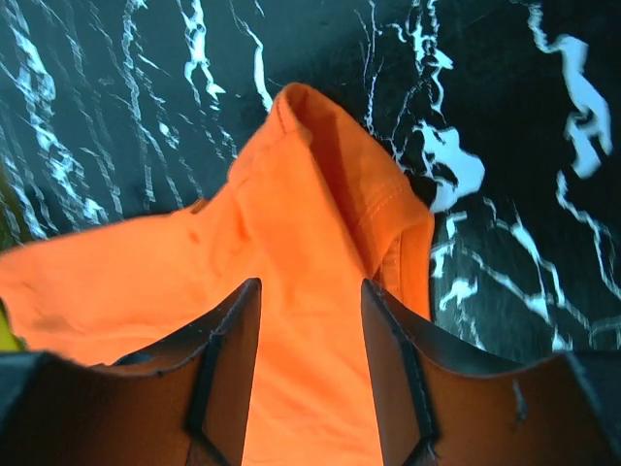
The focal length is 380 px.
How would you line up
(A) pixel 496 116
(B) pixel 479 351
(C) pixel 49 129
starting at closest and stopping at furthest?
1. (B) pixel 479 351
2. (A) pixel 496 116
3. (C) pixel 49 129

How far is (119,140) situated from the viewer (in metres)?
0.29

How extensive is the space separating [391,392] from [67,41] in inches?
13.72

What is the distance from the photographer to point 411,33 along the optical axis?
0.17m

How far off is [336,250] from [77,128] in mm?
270

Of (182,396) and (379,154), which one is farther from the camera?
(379,154)

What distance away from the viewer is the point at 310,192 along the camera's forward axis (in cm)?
18.0

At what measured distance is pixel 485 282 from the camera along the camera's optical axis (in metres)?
0.18

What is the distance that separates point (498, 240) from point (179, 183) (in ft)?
0.70

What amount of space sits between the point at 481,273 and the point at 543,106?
0.08 meters

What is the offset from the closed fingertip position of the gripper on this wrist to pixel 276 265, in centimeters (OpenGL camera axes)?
(-2.0, 0.3, -6.6)

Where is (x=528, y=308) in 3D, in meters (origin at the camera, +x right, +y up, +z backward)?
(0.099, -0.033, -0.175)

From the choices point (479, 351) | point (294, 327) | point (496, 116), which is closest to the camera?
point (479, 351)

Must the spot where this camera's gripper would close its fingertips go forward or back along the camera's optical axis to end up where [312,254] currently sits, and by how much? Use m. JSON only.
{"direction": "forward", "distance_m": 0.052}

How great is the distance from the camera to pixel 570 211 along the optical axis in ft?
0.51

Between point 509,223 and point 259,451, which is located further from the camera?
point 259,451

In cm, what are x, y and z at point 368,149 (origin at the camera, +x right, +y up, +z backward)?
(2.6, 4.2, -18.2)

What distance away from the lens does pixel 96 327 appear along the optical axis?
38.7cm

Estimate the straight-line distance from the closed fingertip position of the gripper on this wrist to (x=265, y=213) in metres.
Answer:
0.07

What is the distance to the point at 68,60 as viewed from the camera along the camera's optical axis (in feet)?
0.98

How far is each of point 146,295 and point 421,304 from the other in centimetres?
24.0

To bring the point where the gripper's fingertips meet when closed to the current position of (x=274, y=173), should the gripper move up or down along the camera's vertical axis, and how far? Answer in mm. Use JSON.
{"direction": "up", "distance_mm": 50}

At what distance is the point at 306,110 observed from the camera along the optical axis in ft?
0.61

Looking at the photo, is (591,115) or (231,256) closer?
(591,115)

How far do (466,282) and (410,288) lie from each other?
27 millimetres

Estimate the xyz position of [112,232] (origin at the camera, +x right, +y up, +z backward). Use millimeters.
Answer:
(-177, 4, -329)

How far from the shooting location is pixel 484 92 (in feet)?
0.52
